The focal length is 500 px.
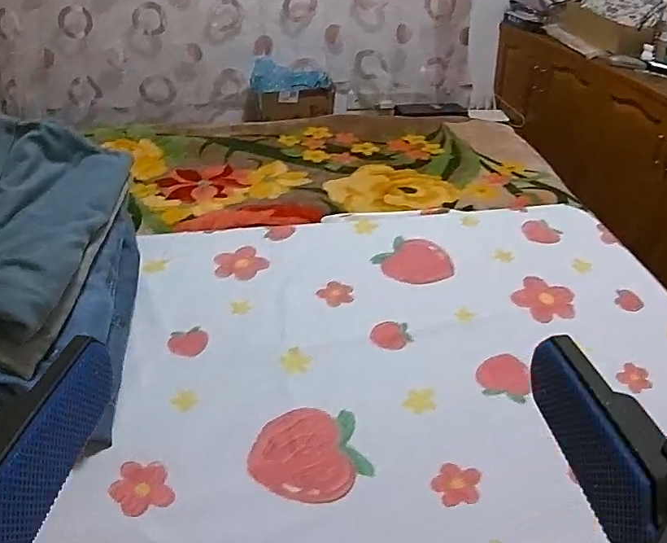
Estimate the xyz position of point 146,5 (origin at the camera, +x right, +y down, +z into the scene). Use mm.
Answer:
(-748, -1037, 1698)

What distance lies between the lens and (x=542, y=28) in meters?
1.82

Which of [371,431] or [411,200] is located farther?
[411,200]

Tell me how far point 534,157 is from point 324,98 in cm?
87.6

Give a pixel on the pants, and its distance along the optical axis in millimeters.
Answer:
(6, 260), 268 millimeters

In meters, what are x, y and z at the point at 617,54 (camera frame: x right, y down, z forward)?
(1.059, -0.759, 1.512)

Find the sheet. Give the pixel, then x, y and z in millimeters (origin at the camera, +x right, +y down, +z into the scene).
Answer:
(414, 333), at (66, 52, 411)

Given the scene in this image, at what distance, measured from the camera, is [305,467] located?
30.7 cm

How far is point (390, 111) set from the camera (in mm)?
2048

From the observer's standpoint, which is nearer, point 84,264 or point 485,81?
point 84,264

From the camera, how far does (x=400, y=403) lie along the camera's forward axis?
35.4cm

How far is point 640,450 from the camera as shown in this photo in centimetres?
6.9

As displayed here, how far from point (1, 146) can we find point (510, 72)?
2.19m

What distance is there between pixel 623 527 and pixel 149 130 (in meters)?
1.49

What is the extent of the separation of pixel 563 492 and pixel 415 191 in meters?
0.94

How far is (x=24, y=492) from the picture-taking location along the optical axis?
7.0 centimetres

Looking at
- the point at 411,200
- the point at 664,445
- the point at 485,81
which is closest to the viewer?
the point at 664,445

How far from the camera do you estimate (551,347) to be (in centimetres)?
10.2

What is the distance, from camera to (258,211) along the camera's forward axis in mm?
1049
